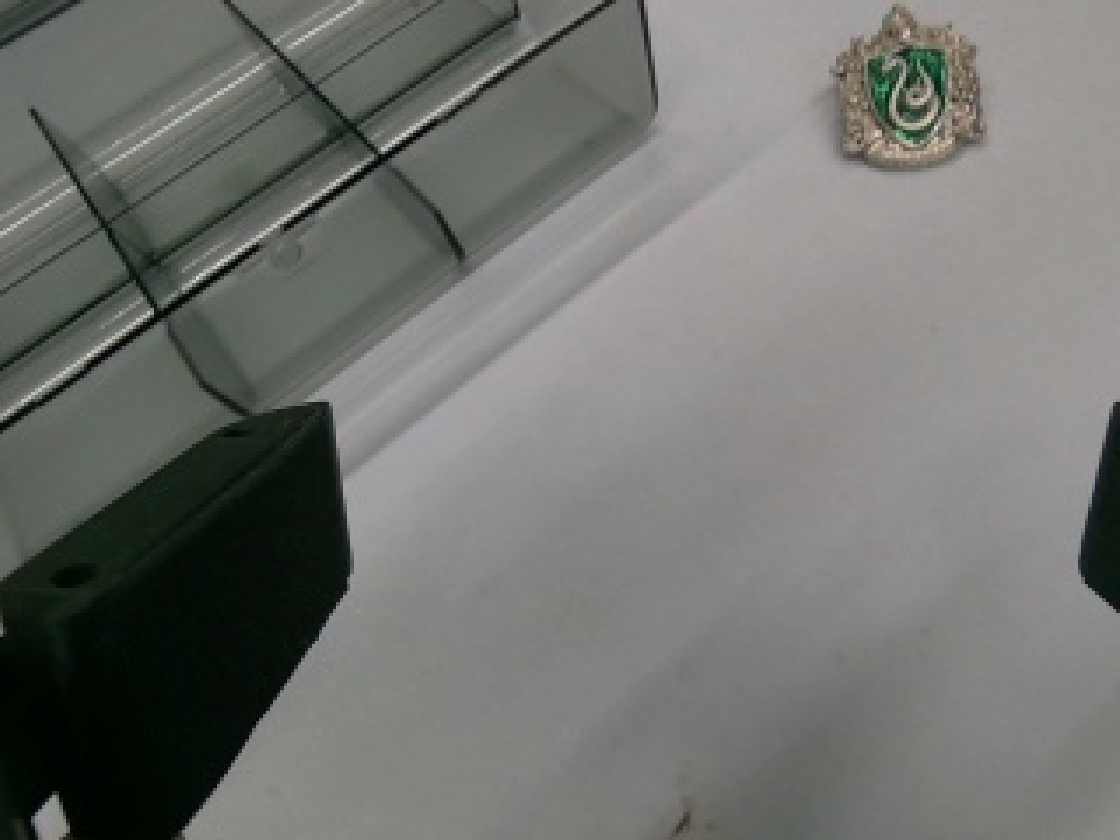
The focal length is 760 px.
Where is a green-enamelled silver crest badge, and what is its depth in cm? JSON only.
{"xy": [908, 75], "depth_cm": 18.1}
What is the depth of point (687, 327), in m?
0.171
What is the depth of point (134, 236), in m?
0.198
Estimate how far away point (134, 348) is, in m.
0.142
